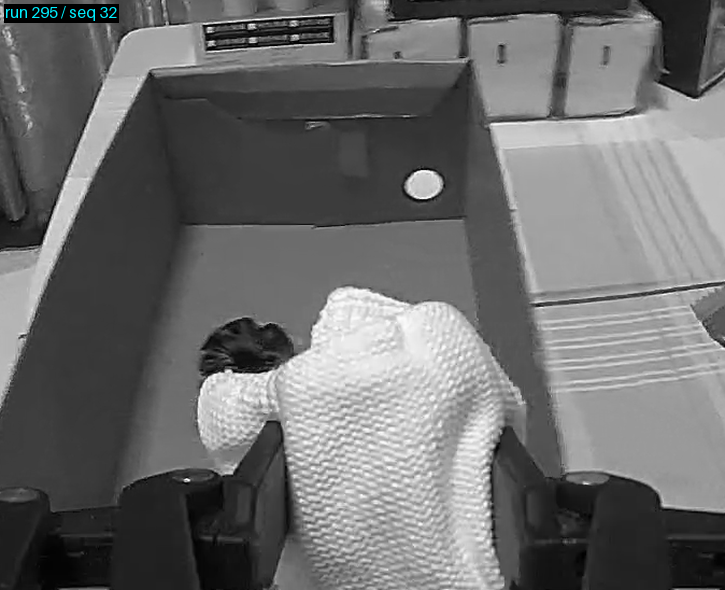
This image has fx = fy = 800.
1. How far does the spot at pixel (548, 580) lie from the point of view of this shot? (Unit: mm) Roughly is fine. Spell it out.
one hundred one millimetres
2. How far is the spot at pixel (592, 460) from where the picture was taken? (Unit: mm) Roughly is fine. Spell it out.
four hundred twenty-five millimetres
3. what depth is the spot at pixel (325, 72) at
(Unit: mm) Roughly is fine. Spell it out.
four hundred ninety-five millimetres
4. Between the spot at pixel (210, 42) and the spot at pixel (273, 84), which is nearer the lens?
the spot at pixel (273, 84)
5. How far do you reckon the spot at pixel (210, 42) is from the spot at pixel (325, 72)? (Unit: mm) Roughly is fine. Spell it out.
one hundred ninety-four millimetres
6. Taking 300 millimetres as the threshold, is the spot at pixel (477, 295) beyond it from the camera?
yes
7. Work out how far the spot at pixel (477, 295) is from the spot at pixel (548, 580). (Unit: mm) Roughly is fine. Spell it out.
four hundred eleven millimetres
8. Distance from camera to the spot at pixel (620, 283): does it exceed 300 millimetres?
yes
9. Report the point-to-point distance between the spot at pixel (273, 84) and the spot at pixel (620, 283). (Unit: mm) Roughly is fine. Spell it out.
two hundred sixty-seven millimetres
